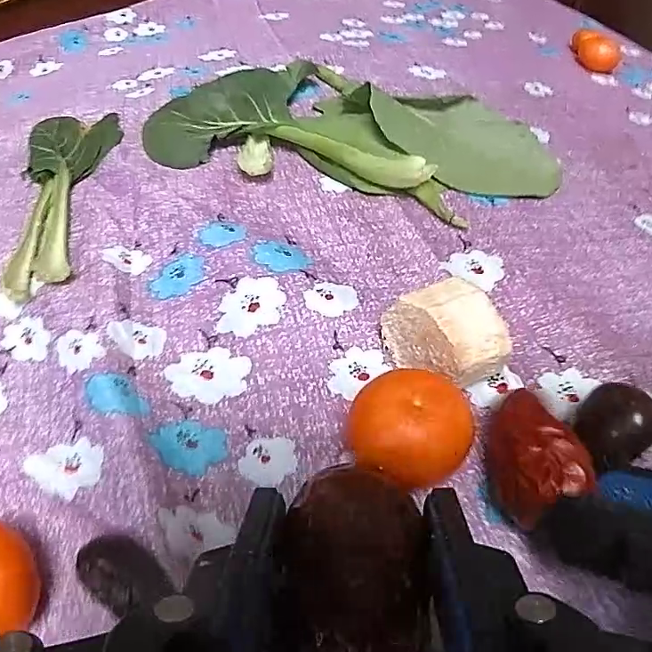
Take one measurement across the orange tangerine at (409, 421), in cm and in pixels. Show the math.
Actual size ≈ 3.3 cm
Endpoints: (355, 395), (470, 451)
Size in pixels = √((470 - 355)² + (451 - 395)²) = 128 px
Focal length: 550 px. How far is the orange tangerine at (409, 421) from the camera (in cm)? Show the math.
Distance = focal length · actual size / size in pixels = 550 · 3.3 / 128 = 14.2 cm
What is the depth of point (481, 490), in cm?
15.1
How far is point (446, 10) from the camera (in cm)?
45.7
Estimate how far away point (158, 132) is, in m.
0.258
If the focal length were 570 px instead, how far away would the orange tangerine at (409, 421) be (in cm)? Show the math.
Distance = focal length · actual size / size in pixels = 570 · 3.3 / 128 = 14.7 cm
